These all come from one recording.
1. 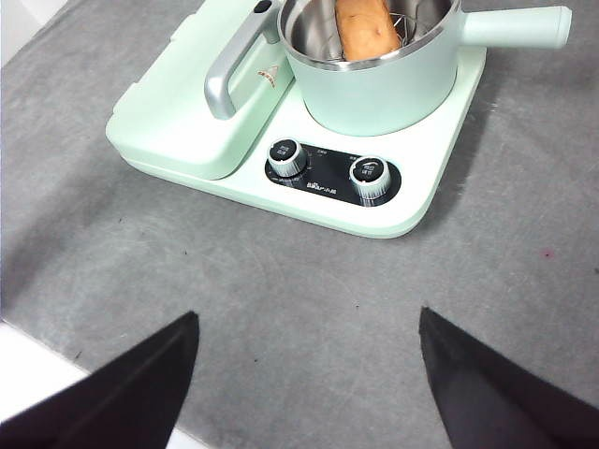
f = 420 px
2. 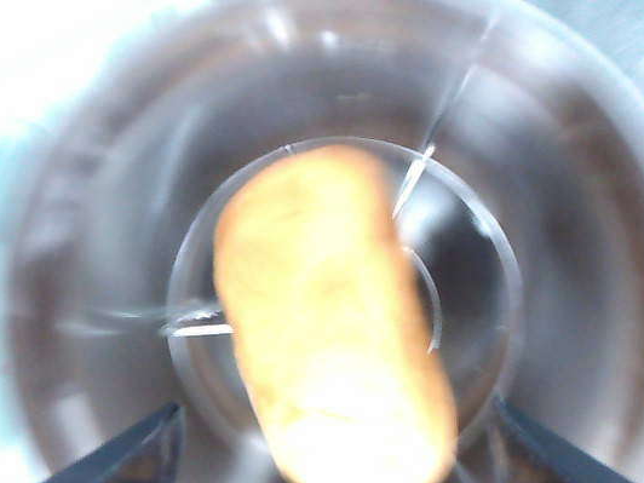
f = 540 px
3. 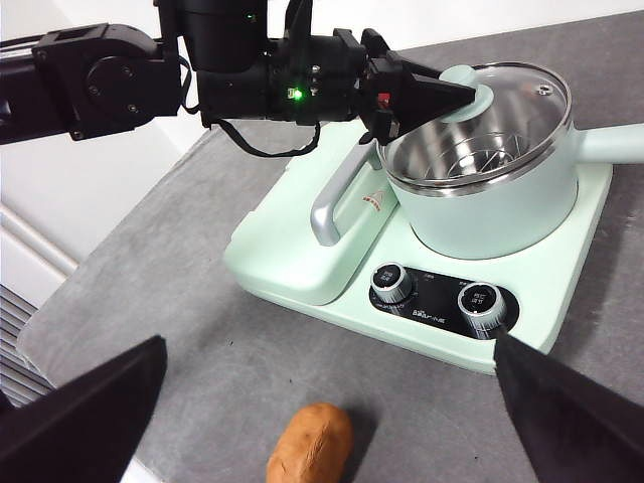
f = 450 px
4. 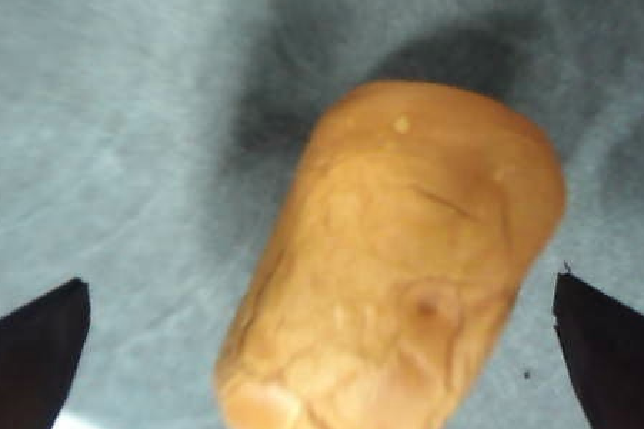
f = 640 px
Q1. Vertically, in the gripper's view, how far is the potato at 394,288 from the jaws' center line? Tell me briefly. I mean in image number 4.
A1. 1.1cm up relative to the gripper axis.

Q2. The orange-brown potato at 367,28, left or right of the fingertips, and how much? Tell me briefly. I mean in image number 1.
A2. Probably 5.1cm right.

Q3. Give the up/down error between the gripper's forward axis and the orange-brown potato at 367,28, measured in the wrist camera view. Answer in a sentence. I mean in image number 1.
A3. It's 9.6cm up.

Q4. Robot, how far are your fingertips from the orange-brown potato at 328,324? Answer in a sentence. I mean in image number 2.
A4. It measures 2.2cm.

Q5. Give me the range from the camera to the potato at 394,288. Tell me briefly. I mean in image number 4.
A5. Looks like 10.8cm.

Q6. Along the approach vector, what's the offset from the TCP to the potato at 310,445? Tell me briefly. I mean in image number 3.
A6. 17.5cm.

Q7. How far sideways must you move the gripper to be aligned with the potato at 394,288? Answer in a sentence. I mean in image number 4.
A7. My estimate is 1.1cm right.

